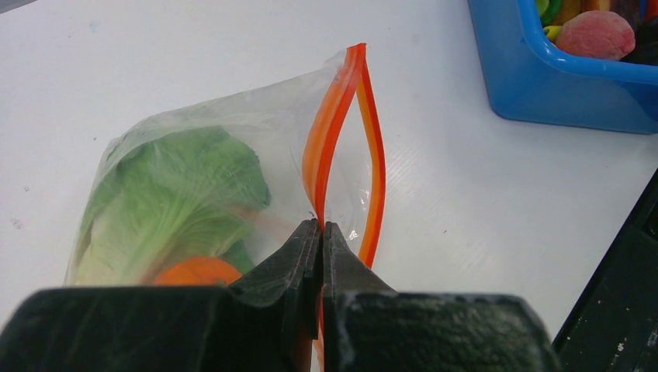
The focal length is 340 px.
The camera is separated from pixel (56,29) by 16.0 inches.
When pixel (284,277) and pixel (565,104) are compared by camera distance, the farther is pixel (565,104).
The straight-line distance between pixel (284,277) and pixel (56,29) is 19.9 inches.
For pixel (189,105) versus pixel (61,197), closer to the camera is pixel (61,197).
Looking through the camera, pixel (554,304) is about 13.5 inches away.
